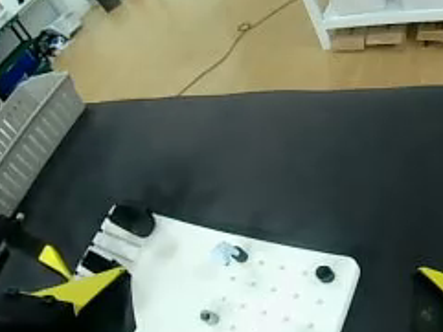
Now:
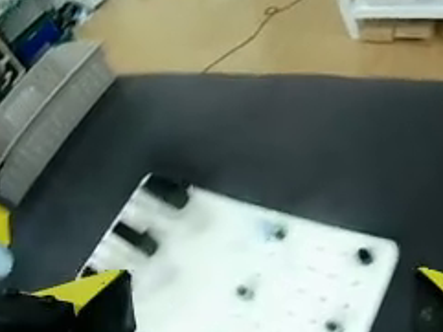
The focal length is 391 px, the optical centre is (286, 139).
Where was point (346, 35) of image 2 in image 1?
[318, 47]
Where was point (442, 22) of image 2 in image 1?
[413, 26]
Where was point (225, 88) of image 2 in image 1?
[187, 112]
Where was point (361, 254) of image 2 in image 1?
[322, 272]
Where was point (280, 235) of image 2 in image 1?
[242, 258]
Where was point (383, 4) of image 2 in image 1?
[353, 13]
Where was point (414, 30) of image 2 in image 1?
[386, 36]
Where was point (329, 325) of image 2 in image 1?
out of view
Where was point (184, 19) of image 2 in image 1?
[159, 41]
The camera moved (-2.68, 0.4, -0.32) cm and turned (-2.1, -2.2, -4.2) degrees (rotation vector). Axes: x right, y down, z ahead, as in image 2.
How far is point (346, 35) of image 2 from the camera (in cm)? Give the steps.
In image 1: (318, 47)
Lens distortion: small
With the camera's turn undone = (318, 47) rotated by (2.1, 2.2, 4.2) degrees = (341, 35)
Shift in x = 341 - 346 = -5 px, too small to triangulate
Estimated depth: about 186.5 cm
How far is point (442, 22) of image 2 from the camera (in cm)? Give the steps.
In image 1: (413, 26)
Lens distortion: too large to triangulate
Estimated depth: about 165.4 cm
